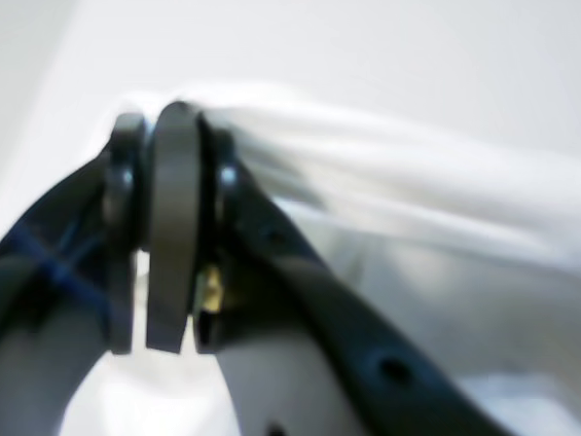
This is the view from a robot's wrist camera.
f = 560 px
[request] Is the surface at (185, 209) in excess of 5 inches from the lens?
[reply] no
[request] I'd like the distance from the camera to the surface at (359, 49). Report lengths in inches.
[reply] Roughly 12.7 inches.
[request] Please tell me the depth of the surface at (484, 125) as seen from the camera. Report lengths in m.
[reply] Maybe 0.281 metres.
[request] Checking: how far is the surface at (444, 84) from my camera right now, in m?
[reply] Its depth is about 0.303 metres.
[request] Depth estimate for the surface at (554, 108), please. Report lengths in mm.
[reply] Looks like 293 millimetres.
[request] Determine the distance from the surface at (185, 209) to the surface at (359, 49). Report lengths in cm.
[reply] approx 25.5 centimetres
